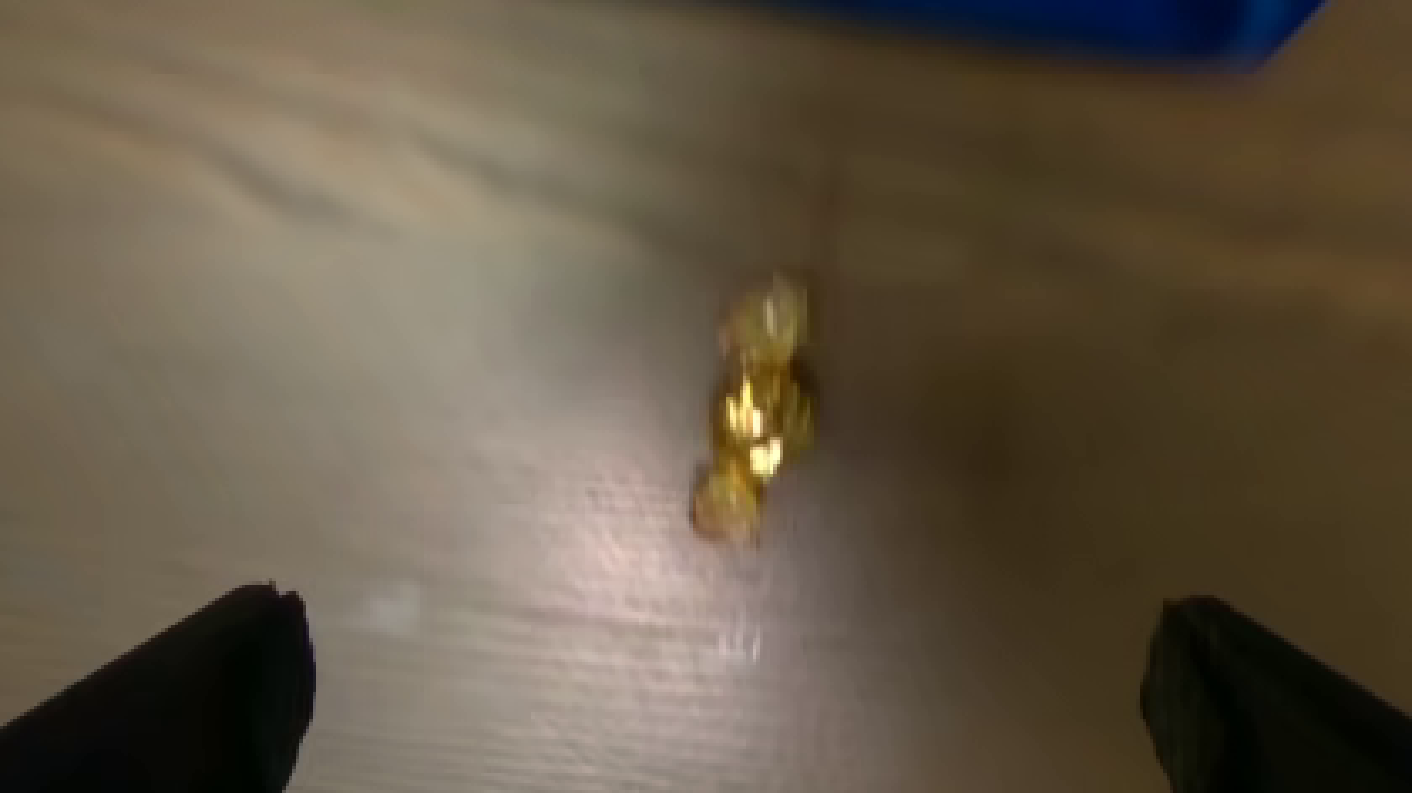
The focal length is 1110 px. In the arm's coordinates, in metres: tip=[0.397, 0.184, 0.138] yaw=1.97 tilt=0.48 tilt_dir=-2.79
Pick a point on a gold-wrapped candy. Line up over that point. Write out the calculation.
Gold-wrapped candy: at (758, 414)
Going straight down, the gripper lands at: (731, 382)
Gap right in the picture ≈ 0.006 m
Gap up in the picture ≈ -0.007 m
Picture right, in the arm's axes = (cos(yaw), sin(yaw)) = (cos(1.97), sin(1.97)) = (-0.389, 0.921)
Picture up, in the arm's axes = (-sin(yaw), cos(yaw)) = (-0.921, -0.389)
Move = gap right × picture right + gap up × picture up = 0.006 × (-0.389, 0.921) + (-0.007) × (-0.921, -0.389) = (0.004, 0.008) m
Goal = tip + move = (0.397, 0.184) + (0.004, 0.008) = (0.401, 0.192) m
Distance to move = √(0.004² + 0.008²) = 0.009 m
Lined up before the move (within 0.02 m)? 0.009 < 0.02, so yes
